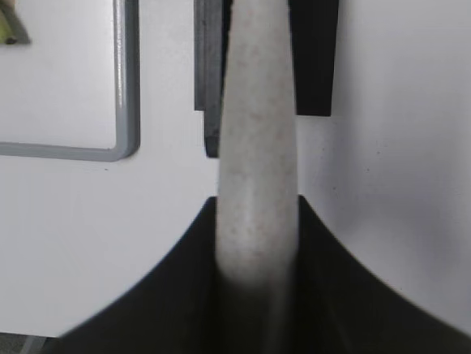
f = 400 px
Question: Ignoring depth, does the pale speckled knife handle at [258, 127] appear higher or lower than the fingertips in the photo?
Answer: higher

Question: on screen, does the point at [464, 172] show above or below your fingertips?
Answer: above

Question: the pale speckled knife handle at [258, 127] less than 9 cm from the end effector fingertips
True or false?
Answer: true

